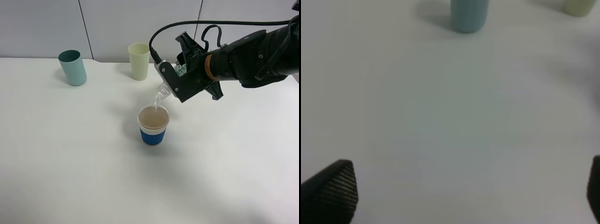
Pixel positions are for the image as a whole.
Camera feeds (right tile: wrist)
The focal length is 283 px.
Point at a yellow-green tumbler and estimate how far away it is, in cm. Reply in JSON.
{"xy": [581, 7], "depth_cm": 48.5}
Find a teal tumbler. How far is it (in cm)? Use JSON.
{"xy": [468, 13], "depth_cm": 44.1}
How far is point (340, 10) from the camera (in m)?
0.529
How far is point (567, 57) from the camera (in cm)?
44.3
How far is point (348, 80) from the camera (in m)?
0.418
